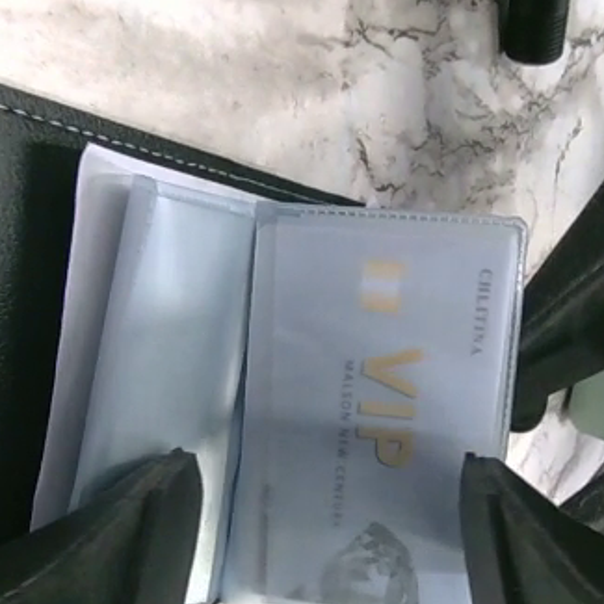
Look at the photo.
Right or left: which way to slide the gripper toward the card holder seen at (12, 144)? left
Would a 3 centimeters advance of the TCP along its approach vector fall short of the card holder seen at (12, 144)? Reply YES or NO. NO
